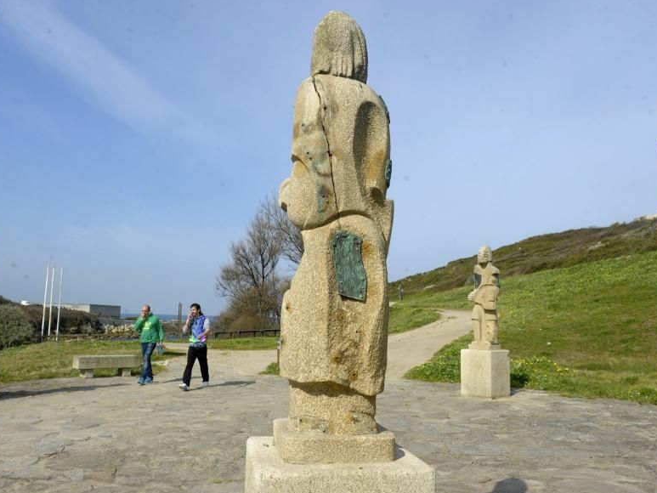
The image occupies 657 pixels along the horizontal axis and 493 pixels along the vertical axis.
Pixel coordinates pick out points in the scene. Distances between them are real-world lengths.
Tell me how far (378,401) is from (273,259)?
3003cm

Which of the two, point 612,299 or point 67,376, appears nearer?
point 67,376

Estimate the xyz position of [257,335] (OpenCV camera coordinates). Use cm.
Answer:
(-419, 527, 3256)

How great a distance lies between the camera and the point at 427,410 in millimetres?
8719

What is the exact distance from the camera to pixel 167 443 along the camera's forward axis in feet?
20.7

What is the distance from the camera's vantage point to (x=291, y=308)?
2886 mm

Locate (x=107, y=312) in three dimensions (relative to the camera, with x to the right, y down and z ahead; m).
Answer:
(-28.21, 8.39, 69.97)

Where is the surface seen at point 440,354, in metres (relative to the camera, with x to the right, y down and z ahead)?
(3.39, 3.24, 16.48)

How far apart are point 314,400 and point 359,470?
0.43 metres

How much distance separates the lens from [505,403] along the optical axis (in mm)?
9491

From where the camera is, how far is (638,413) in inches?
340

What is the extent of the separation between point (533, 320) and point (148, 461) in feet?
61.7

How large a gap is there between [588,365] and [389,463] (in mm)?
13083

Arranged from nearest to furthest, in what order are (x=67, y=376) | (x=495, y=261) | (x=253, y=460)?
(x=253, y=460) → (x=67, y=376) → (x=495, y=261)

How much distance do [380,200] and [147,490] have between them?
3.32 m

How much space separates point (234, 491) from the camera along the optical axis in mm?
4593

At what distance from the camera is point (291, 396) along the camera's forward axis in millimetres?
2907

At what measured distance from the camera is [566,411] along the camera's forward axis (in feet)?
28.6

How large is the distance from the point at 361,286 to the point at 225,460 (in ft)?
11.7

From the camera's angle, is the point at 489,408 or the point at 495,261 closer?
the point at 489,408

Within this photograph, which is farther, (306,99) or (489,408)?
(489,408)

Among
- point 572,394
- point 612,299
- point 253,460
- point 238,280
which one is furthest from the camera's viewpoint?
point 238,280

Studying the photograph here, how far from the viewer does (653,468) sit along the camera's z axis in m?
5.45
